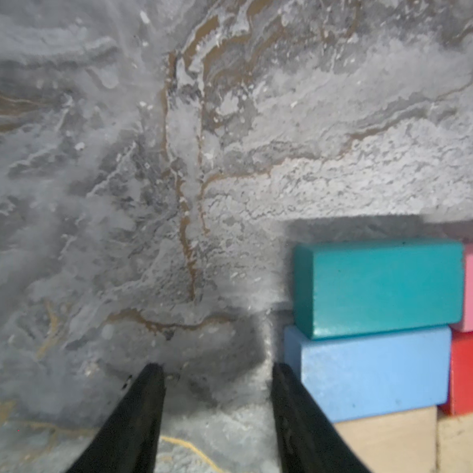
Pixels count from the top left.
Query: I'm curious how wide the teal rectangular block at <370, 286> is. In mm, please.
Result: 30 mm
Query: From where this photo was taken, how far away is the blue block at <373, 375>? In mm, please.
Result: 96 mm
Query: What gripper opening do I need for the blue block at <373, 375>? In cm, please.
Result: 2.9 cm
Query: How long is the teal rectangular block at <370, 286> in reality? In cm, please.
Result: 6.2 cm
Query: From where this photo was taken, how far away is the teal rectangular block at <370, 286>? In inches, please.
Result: 3.7 in
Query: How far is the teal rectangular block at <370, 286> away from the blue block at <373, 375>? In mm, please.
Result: 31 mm
